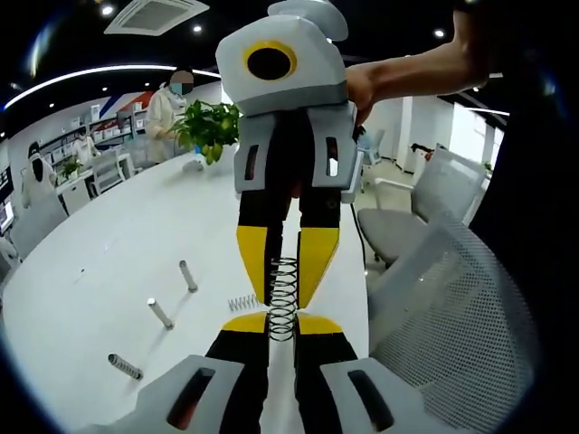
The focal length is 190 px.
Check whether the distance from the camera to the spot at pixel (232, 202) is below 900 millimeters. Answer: yes
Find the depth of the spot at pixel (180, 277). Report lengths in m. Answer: 0.288 meters
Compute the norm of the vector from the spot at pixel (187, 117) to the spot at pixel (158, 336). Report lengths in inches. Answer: 30.5 inches
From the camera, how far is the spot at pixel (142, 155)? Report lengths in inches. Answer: 65.7 inches
